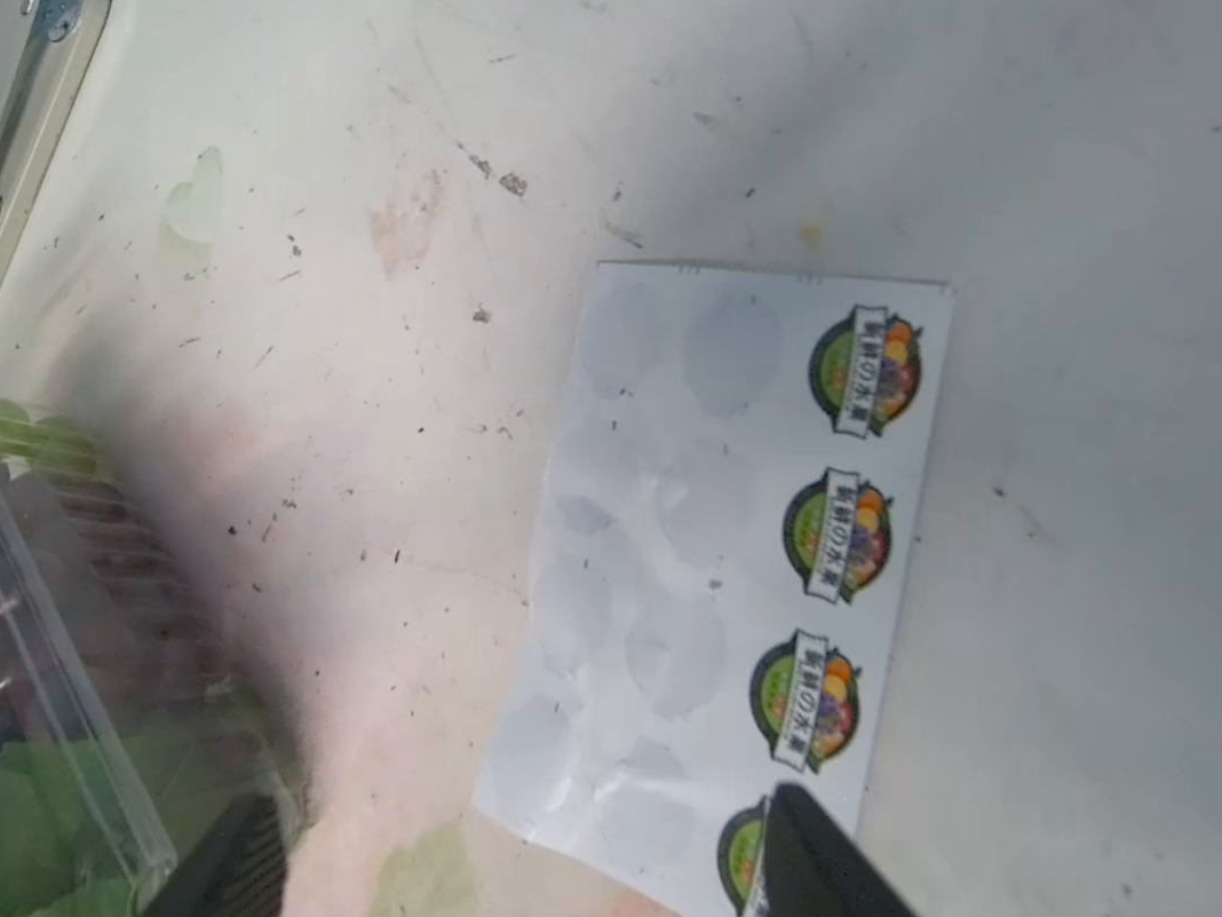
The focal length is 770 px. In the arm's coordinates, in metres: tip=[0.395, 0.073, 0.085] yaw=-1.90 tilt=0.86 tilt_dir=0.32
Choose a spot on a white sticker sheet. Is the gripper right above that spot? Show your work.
White sticker sheet: pixel (736, 571)
Where the gripper would land: (721, 714)
Error right in the image ≈ 0.005 m
Error up in the image ≈ 0.026 m
Image right, in the arm's axes = (cos(yaw), sin(yaw)) = (cos(-1.90), sin(-1.90)) = (-0.323, -0.946)
Image up, in the arm's axes = (-sin(yaw), cos(yaw)) = (0.946, -0.323)
Move = error right * image right + error up * image up = 0.005 * (-0.323, -0.946) + 0.026 * (0.946, -0.323) = (0.023, -0.013) m
New position = tip + move = (0.395, 0.073) + (0.023, -0.013) = (0.418, 0.060) m
Distance to move = sqrt(0.023^2 + (-0.013)^2) = 0.026 m
Lined up (within 0.02 m)? 0.026 >= 0.02, so no
